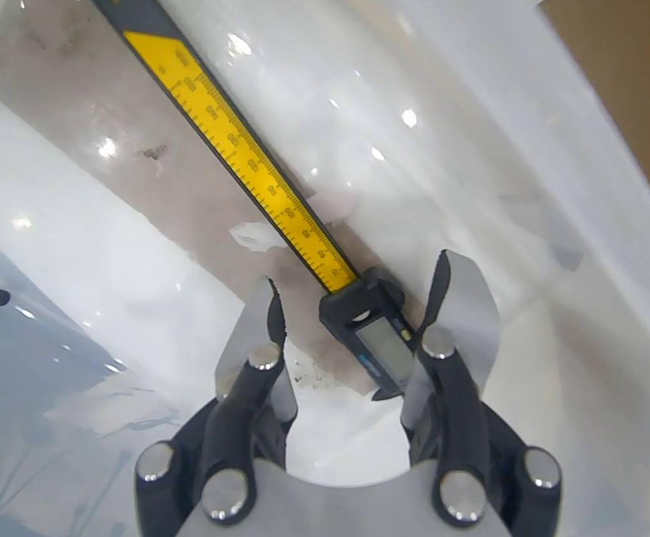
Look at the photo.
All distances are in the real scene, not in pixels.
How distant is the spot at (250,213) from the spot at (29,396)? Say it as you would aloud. thirteen centimetres
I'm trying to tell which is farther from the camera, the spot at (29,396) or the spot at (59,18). the spot at (29,396)
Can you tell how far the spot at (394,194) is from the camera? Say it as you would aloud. twelve centimetres
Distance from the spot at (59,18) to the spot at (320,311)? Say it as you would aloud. thirteen centimetres
